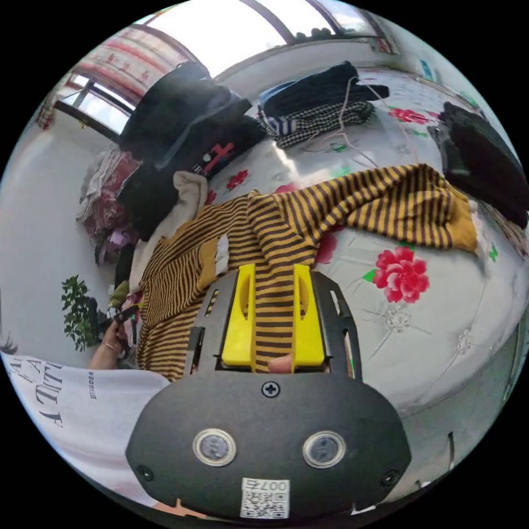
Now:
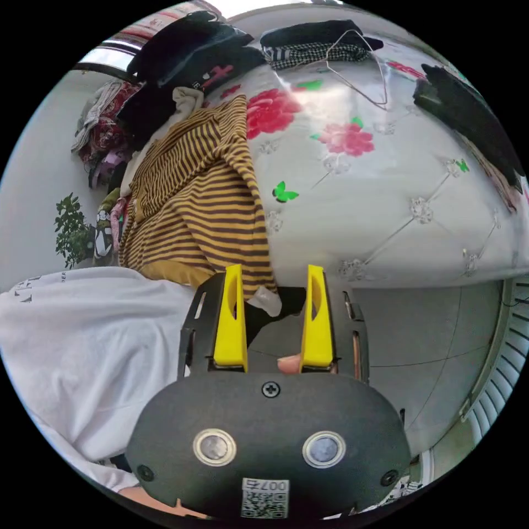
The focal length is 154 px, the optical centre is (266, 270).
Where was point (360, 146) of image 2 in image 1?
[416, 286]
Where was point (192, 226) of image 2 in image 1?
hidden
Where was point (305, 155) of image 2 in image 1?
[362, 308]
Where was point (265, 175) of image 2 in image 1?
hidden
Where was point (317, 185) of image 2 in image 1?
[379, 350]
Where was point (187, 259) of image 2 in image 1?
hidden
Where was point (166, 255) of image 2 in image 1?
hidden
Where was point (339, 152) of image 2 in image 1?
[398, 301]
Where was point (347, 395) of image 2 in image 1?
on the gripper
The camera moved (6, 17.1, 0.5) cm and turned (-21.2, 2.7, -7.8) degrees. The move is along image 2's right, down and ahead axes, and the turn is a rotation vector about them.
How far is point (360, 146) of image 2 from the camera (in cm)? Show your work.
Match in image 1: (416, 286)
Lens distortion: too large to triangulate
Depth by eye ≈ 15.7 cm
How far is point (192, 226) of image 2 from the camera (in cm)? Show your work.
Match in image 1: hidden, so can't triangulate
Depth by eye ≈ 26.2 cm
